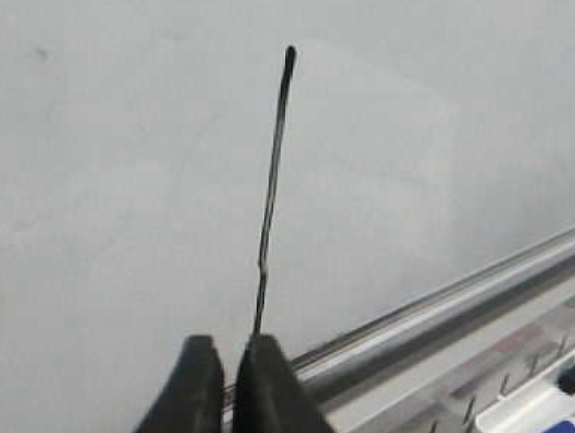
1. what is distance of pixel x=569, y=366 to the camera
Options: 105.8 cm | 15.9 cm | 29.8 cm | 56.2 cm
56.2 cm
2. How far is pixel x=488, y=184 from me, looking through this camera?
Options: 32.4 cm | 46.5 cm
32.4 cm
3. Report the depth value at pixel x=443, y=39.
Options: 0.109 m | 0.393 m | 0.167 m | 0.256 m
0.256 m
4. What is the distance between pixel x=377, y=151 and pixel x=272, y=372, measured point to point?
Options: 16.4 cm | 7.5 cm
16.4 cm
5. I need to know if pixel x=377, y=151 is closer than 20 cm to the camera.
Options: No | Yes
No
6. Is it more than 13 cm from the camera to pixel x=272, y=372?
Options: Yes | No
No
